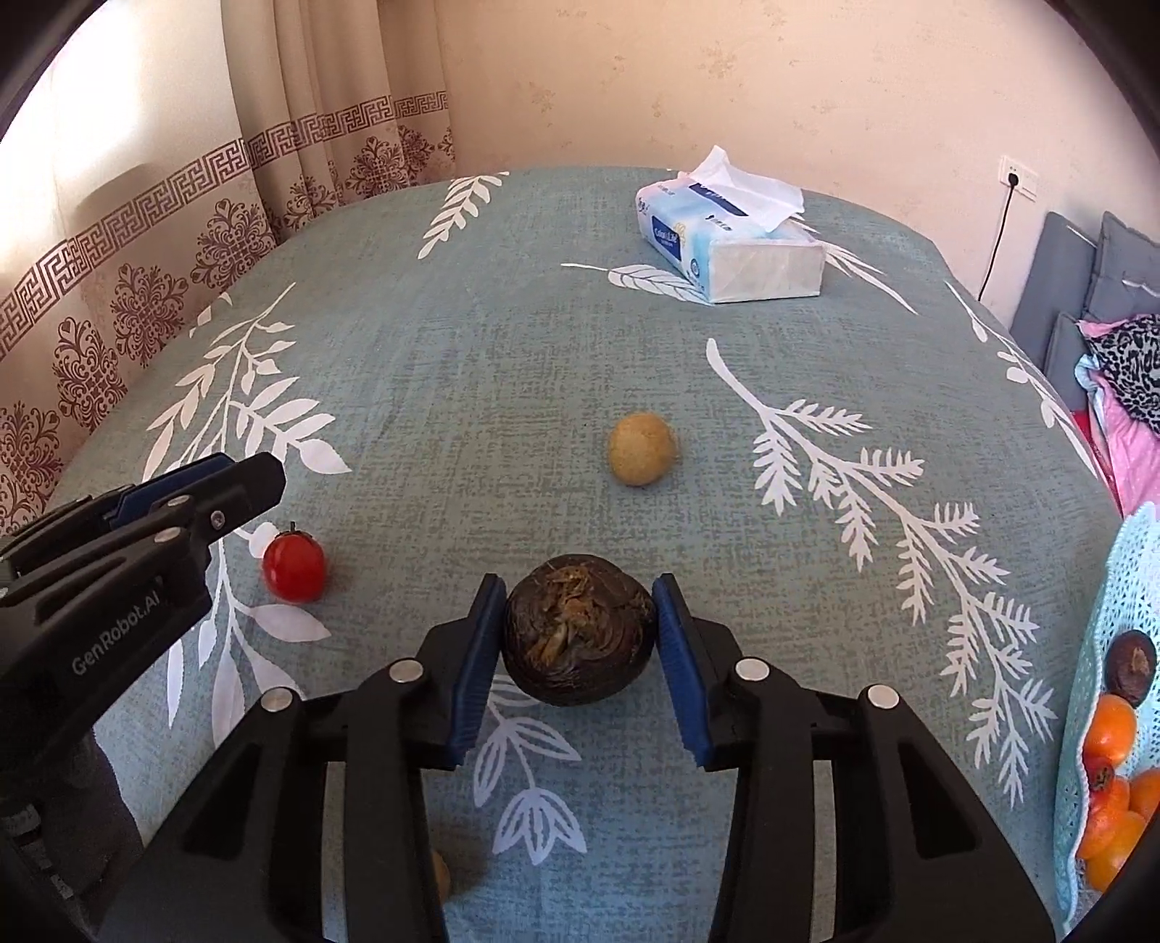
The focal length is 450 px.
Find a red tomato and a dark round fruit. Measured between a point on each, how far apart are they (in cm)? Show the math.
Red tomato: at (291, 561), depth ≈ 13.6 cm
Dark round fruit: at (581, 623), depth ≈ 9.9 cm
Difference across the image ≈ 10.4 cm
Depth difference = 13.6 − 9.9 = 3.7 cm
Distance = √(difference across the image² + depth difference²) = √(10.4² + 3.7²) = 11.0 cm
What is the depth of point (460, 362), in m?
0.23
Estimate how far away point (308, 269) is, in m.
0.35
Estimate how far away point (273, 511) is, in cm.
17.3
